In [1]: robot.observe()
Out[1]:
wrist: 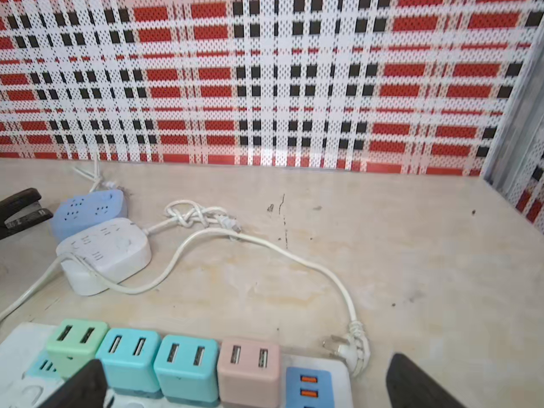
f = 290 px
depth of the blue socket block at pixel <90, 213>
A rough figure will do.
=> 400 mm
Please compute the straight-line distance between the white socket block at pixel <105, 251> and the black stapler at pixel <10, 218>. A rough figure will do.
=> 215 mm
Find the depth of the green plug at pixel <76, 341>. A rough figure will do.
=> 186 mm
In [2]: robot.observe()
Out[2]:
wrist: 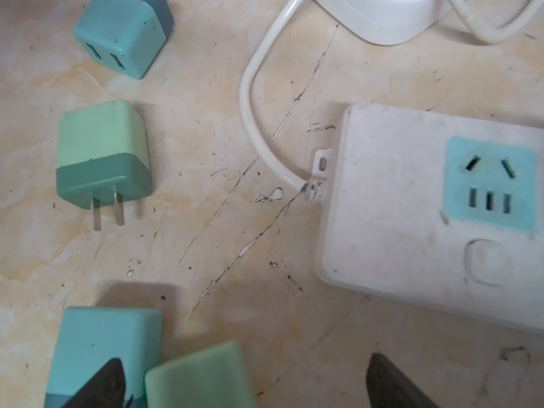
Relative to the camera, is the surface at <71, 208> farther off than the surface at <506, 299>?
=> yep
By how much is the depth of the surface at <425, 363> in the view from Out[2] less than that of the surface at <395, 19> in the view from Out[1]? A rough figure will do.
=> 385 mm
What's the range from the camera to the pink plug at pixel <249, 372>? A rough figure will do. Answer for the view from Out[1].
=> 175 mm
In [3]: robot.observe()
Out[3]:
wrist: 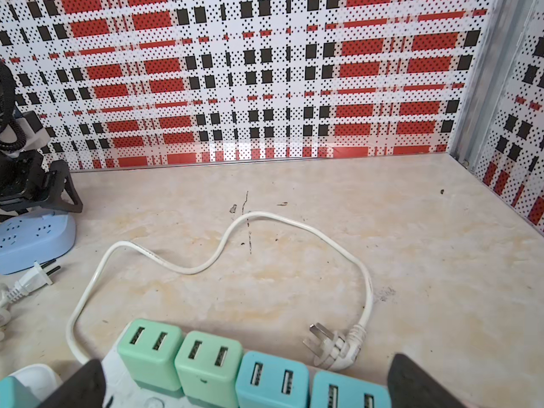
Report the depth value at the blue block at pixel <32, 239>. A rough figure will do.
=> 341 mm
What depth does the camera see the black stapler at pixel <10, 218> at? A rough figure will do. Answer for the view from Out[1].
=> 405 mm
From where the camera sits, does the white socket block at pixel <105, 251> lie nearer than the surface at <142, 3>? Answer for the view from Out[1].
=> yep
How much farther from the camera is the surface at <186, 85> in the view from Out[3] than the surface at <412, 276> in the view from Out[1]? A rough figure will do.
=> 190 mm
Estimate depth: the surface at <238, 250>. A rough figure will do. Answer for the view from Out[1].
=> 388 mm
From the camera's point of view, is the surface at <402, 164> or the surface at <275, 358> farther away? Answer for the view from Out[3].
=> the surface at <402, 164>
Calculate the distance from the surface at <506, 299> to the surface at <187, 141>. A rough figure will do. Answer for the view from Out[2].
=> 163 mm
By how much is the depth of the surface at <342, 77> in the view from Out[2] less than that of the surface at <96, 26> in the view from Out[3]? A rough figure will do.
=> 307 mm
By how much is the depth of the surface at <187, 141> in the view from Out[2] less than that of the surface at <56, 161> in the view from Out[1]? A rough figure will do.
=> 474 mm
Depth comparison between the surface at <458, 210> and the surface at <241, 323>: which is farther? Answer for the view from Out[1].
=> the surface at <458, 210>
